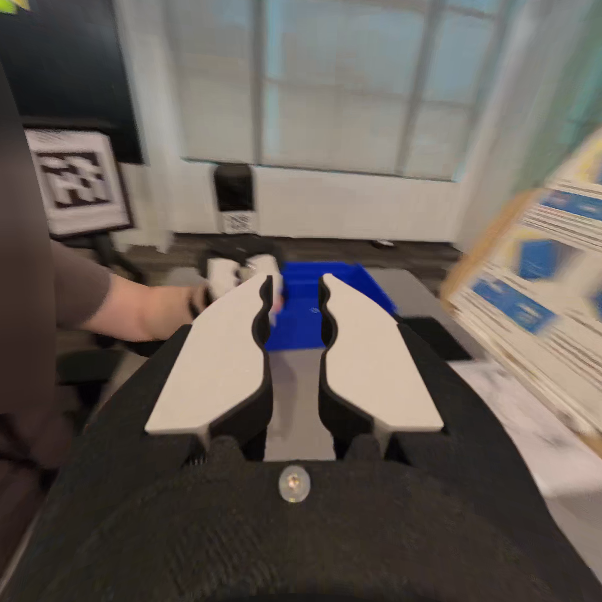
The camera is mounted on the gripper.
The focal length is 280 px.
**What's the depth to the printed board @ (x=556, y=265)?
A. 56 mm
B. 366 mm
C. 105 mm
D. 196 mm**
B

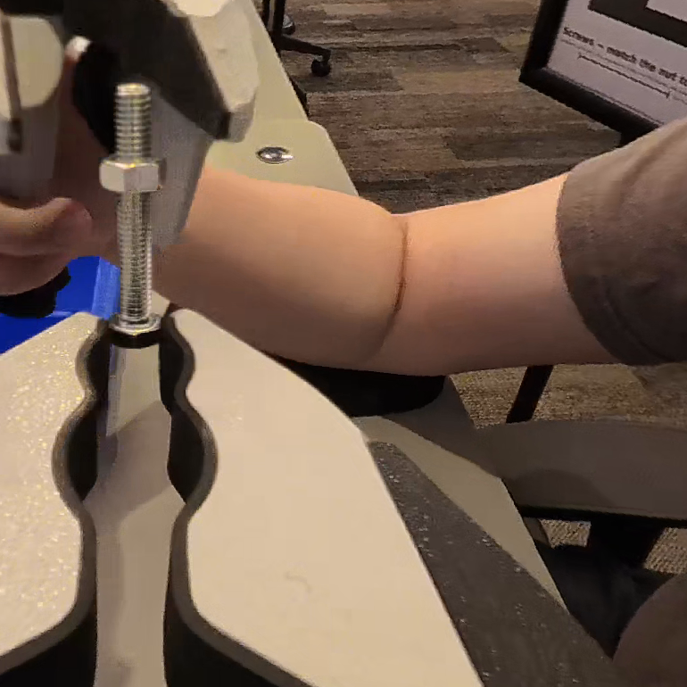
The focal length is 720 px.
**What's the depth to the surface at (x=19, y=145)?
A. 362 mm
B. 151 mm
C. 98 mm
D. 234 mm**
C

